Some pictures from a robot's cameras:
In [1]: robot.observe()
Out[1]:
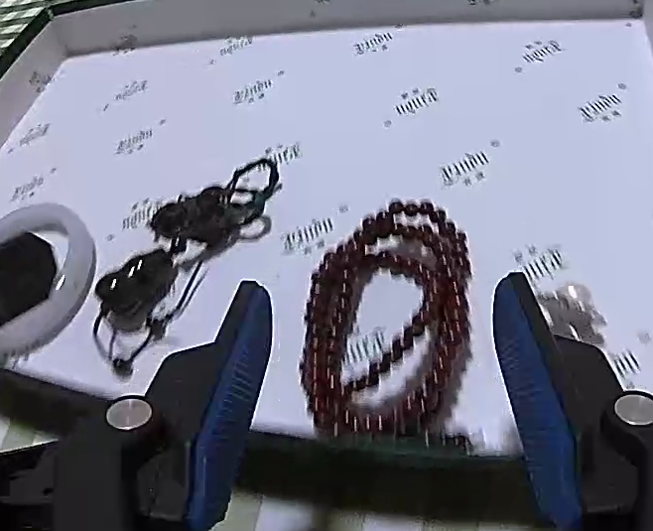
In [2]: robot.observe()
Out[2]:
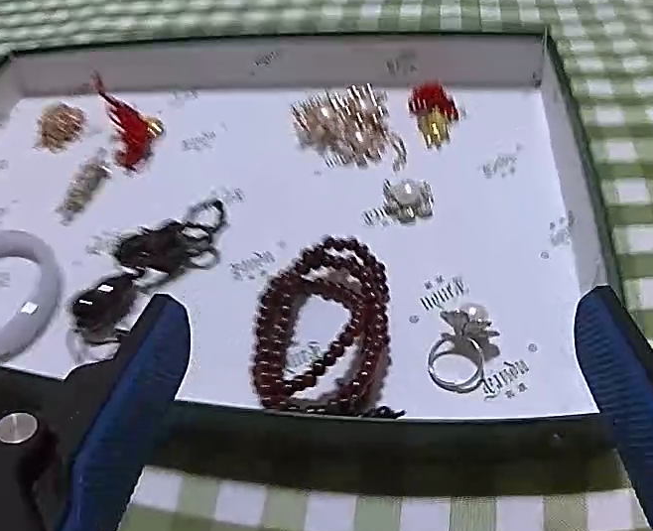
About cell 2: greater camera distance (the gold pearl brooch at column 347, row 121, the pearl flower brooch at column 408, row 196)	The gold pearl brooch
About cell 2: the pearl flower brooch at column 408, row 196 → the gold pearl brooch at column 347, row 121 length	0.06m
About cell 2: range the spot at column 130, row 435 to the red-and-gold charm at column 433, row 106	0.24m
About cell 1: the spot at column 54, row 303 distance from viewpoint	0.21m
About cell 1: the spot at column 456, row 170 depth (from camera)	0.21m
